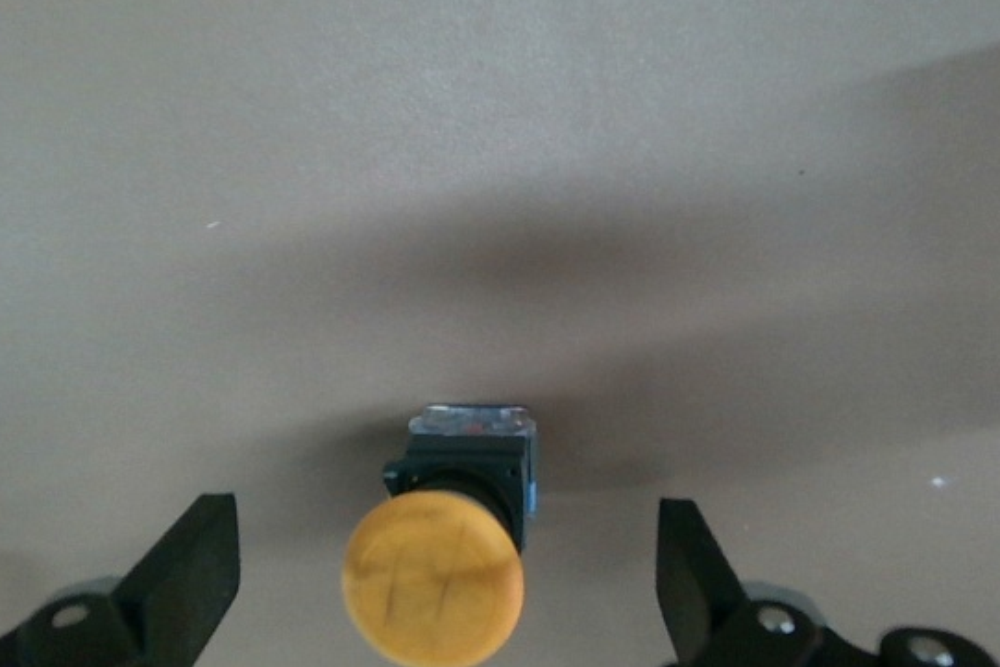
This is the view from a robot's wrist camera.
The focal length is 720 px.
Q1. How far are the pincers' tips from the yellow button?
[A] 46mm [B] 22mm
A1. B

